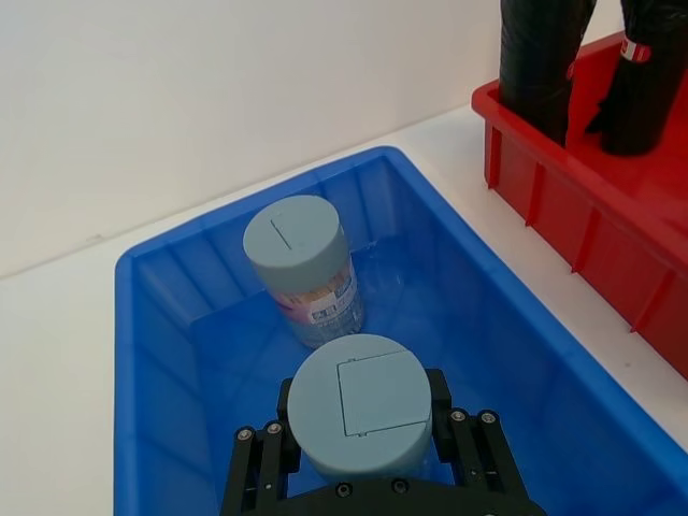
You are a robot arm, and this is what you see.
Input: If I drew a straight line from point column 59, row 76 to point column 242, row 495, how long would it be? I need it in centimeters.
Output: About 29.5 centimeters apart.
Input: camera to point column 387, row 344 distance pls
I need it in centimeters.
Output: 17.0 centimeters.
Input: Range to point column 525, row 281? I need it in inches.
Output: 10.3 inches or so.
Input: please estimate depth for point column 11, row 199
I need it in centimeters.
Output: 32.7 centimeters or so.
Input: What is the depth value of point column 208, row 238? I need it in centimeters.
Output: Roughly 25.1 centimeters from the viewpoint.
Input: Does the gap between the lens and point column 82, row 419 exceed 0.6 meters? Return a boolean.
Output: False
